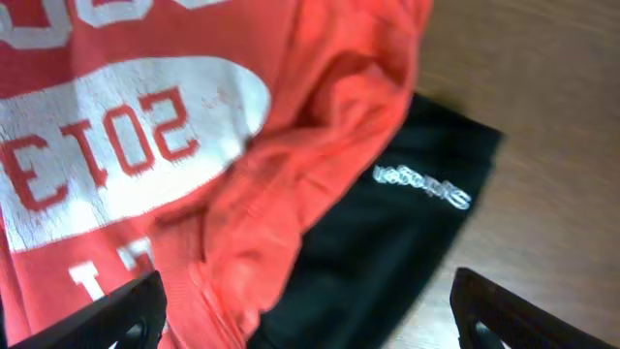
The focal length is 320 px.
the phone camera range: Phone not found.
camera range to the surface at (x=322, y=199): 6.1 inches.
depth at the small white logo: 6.5 inches.
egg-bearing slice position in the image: No egg-bearing slice visible.
